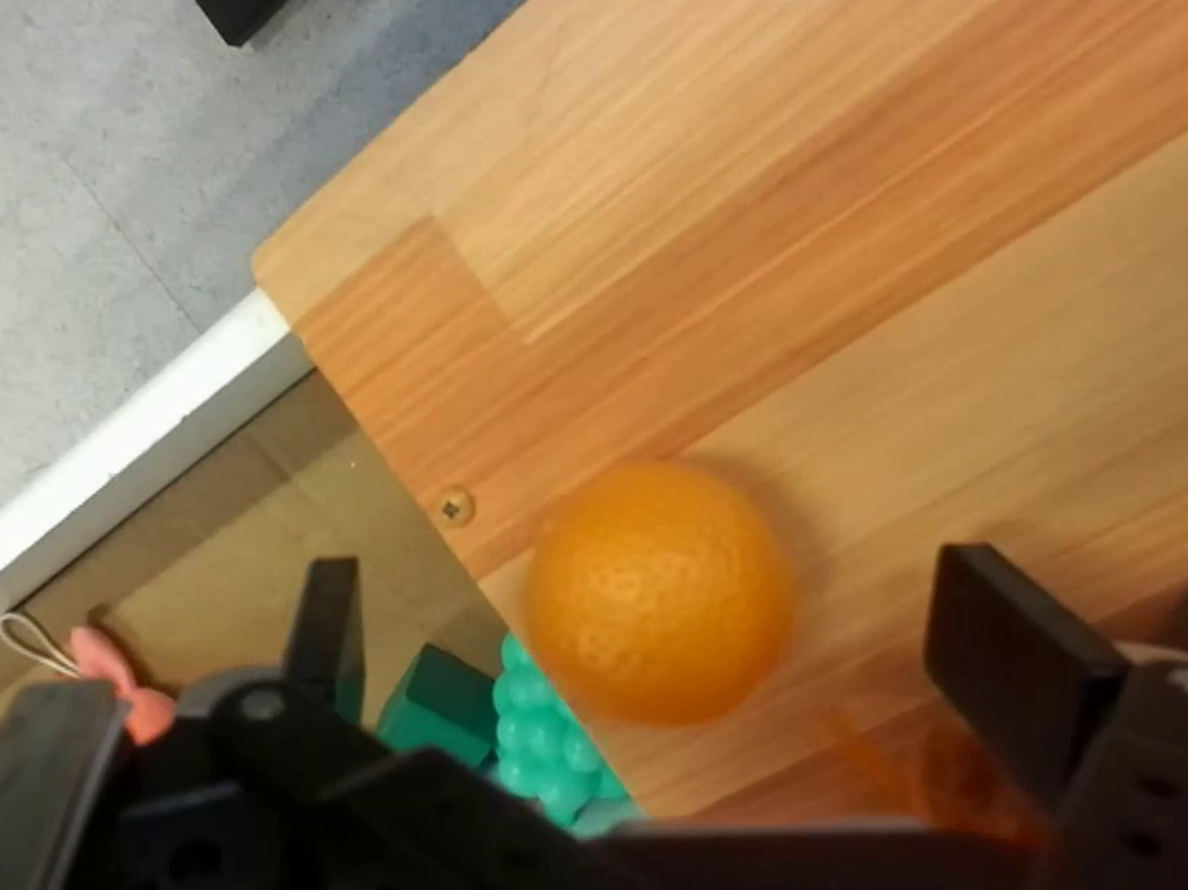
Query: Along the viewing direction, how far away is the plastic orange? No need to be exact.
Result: About 6 inches
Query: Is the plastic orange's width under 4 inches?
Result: Yes
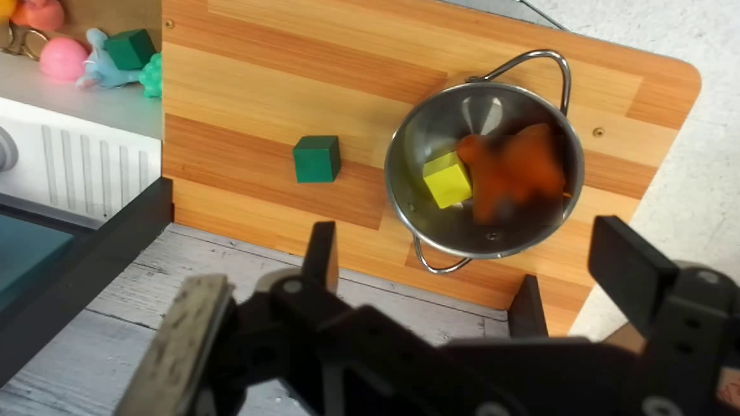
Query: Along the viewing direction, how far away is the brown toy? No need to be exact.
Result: About 13 inches
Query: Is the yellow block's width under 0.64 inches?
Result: No
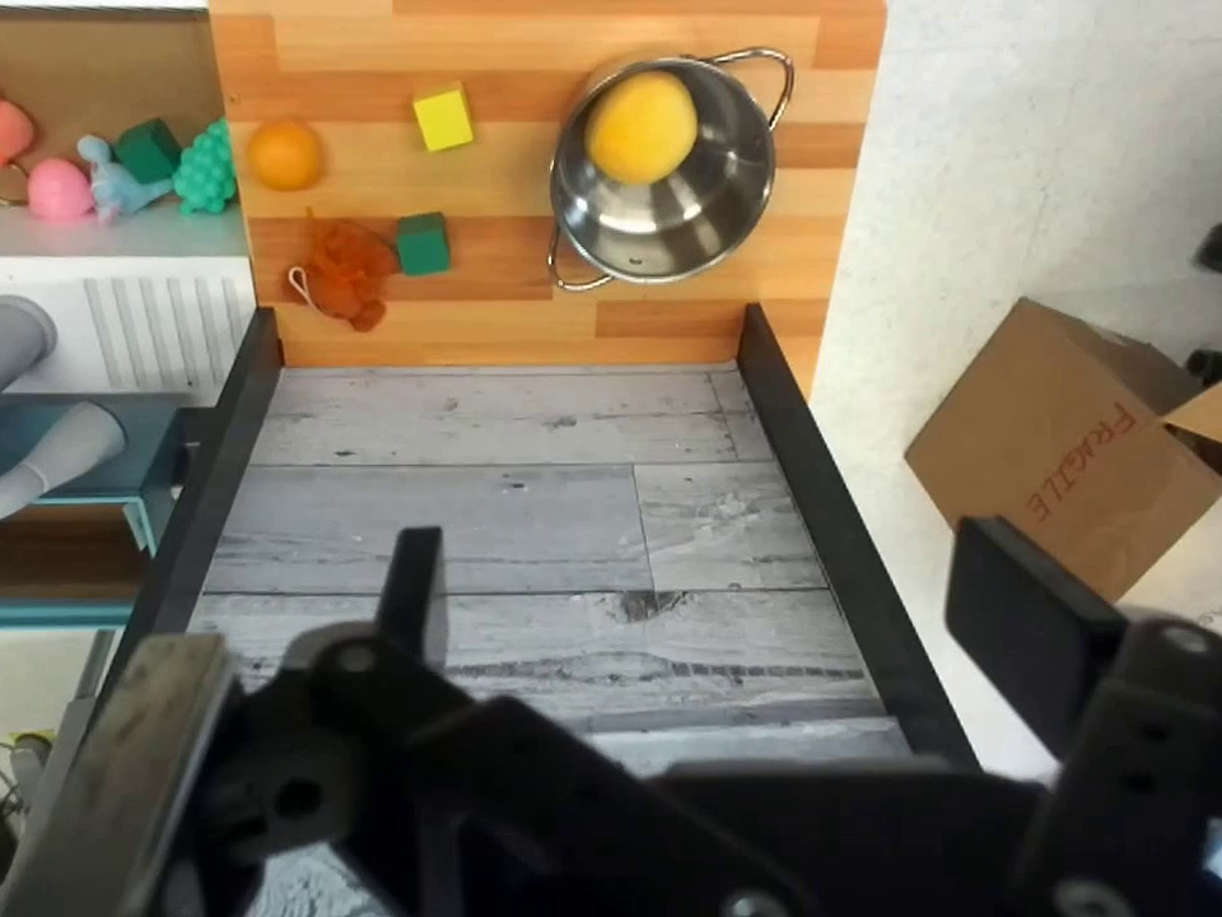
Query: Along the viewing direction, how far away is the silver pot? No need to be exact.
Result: About 23 inches
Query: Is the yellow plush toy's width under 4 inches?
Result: Yes
